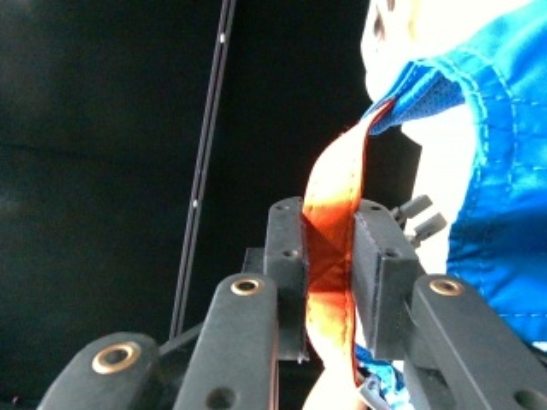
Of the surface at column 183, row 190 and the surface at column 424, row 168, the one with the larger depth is the surface at column 183, row 190.
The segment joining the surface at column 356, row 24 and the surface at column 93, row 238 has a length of 1.2m.
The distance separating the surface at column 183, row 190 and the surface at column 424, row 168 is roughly 0.9m.
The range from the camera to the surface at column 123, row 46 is 1.3m.
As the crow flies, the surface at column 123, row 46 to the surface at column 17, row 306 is 1.0m.
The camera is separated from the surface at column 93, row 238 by 1.3m.
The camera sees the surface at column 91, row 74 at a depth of 1.3m.
